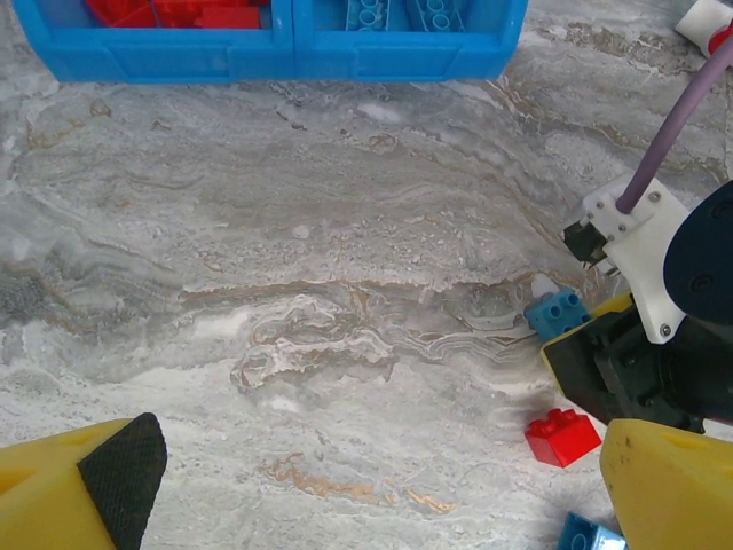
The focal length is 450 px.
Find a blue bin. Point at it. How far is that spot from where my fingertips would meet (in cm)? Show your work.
Where the fingertips would meet: pixel (378, 444), depth: about 9.3 cm
Blue bin: pixel (306, 42), depth: about 28.3 cm
Ahead = object depth - fingertip depth = 28.3 - 9.3 = 19.0 cm
Right of the fingertips: about -4.3 cm
Down from the fingertips: about -18.2 cm
Straight-line distance = sqrt(ahead^2 + right^2 + down^2) = sqrt(19.0^2 + (-4.3)^2 + (-18.2)^2) = 26.7 cm
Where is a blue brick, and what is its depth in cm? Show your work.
Location: (558, 314)
Edges: (532, 327), (581, 302)
Size in the image = sqrt((581 - 532)^2 + (327 - 302)^2) = 55 px
True size: about 3.6 cm
Distance from the camera = focal length * true size / size in the image = 450 * 3.6 / 55 = 29.5 cm
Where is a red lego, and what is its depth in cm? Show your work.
Location: (564, 438)
Edges: (548, 413), (575, 460)
Size in the image = sqrt((575 - 548)^2 + (460 - 413)^2) = 54 px
True size: about 3.2 cm
Distance from the camera = focal length * true size / size in the image = 450 * 3.2 / 54 = 26.7 cm
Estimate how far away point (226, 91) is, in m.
0.332
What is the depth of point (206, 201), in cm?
30.9
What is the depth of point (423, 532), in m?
0.276
